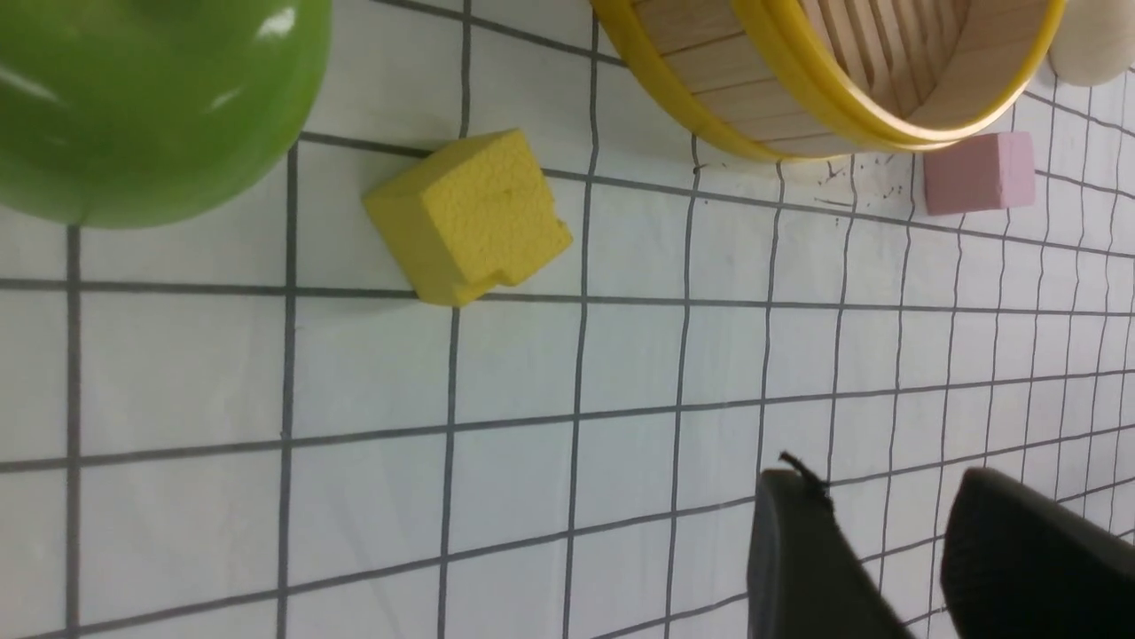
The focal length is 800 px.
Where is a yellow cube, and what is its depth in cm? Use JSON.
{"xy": [474, 232], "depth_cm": 19.9}
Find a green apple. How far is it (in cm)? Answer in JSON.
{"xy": [160, 90], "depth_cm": 12.9}
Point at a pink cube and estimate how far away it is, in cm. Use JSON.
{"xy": [979, 171], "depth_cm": 37.7}
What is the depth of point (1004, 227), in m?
0.473
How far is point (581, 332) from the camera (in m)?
0.267
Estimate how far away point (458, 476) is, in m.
0.243
